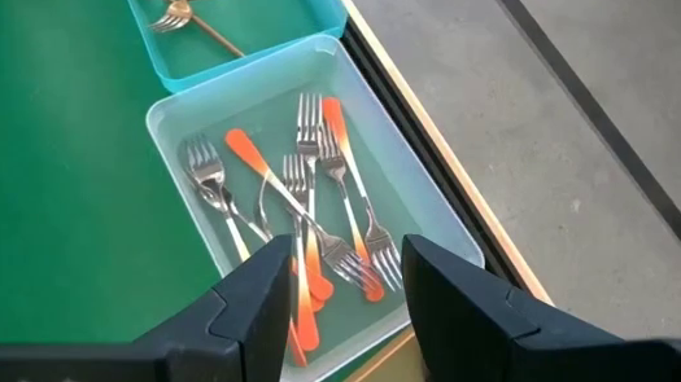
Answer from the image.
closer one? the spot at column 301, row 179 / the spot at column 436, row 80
spot at column 301, row 179
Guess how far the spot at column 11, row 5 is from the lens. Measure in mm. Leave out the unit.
428
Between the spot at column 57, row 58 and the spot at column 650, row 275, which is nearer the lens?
spot at column 57, row 58
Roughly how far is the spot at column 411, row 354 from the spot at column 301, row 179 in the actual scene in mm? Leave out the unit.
187
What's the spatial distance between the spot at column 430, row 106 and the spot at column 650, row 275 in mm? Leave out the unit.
876
